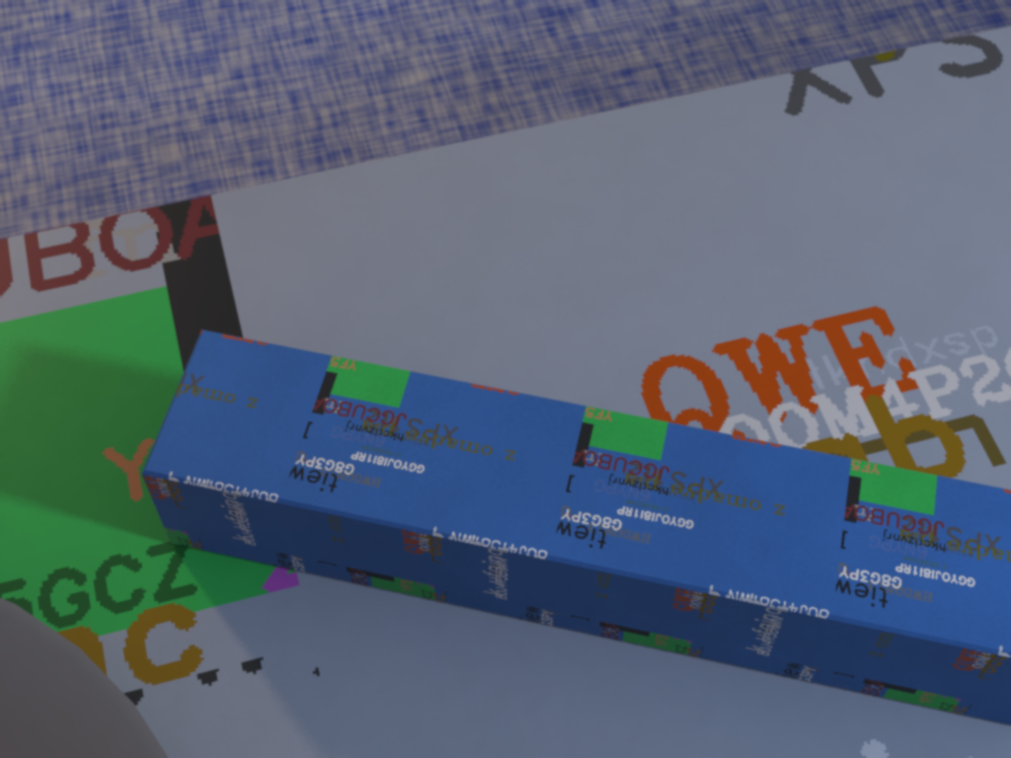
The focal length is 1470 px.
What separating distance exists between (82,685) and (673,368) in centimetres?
16.8

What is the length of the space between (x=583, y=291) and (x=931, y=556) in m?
0.12

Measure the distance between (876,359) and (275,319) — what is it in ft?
0.53

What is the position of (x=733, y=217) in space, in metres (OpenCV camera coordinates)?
(0.064, -0.046, 0.415)

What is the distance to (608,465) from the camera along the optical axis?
1.084 feet

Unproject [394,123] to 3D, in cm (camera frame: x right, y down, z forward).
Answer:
(-10.1, -23.3, 134.0)

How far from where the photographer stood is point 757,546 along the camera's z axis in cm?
32.0

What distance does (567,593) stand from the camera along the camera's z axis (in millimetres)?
331

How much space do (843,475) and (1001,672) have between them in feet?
0.17

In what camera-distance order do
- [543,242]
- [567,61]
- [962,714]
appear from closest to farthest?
[962,714], [543,242], [567,61]

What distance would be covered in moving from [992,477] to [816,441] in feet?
0.15

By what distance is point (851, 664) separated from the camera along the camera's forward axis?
1.075ft

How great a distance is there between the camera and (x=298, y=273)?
0.40 m

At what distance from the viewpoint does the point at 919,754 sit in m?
0.33

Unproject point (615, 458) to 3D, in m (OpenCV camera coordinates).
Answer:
(0.025, 0.018, 0.331)

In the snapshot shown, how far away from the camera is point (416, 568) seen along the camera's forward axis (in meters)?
0.34

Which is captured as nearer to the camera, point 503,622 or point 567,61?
point 503,622

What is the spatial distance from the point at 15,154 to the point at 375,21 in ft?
1.17

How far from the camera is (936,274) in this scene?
0.41 m

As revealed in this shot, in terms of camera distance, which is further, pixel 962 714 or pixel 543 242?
pixel 543 242

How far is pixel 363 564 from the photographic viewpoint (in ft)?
1.12

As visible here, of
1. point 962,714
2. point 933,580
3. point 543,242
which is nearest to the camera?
point 933,580
